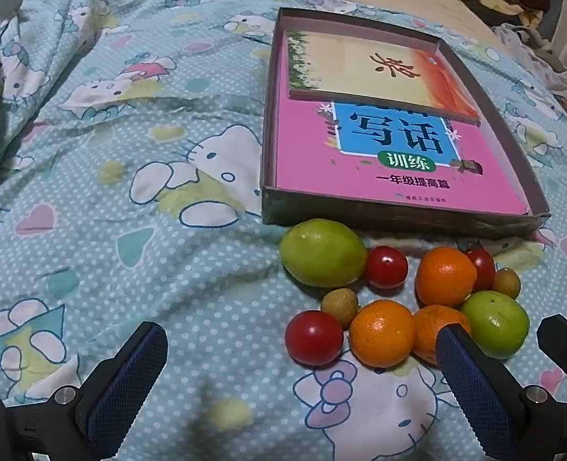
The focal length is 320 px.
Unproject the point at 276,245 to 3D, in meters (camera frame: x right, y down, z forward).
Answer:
(-0.004, 0.009, 0.192)

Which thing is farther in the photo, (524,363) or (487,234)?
(487,234)

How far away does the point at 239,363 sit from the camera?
0.154 m

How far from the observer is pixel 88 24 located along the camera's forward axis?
0.946ft

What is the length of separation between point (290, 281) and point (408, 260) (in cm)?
8.2

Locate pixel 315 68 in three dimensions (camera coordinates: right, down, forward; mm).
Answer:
(29, -158, 285)

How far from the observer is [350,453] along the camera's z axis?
13.7 centimetres

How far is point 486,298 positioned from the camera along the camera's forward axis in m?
0.176

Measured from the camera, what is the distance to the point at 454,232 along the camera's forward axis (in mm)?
204

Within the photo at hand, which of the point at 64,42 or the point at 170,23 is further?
the point at 170,23

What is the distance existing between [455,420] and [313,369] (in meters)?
0.095

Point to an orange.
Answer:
(436, 327)

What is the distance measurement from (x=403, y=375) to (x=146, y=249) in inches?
6.61

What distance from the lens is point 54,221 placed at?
18.3 centimetres

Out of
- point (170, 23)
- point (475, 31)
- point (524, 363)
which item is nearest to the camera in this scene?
point (524, 363)

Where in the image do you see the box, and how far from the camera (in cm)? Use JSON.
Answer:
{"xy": [395, 226], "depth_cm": 19.8}

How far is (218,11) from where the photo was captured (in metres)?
0.358

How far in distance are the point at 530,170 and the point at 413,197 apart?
4.78 inches

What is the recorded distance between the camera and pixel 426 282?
0.182 m
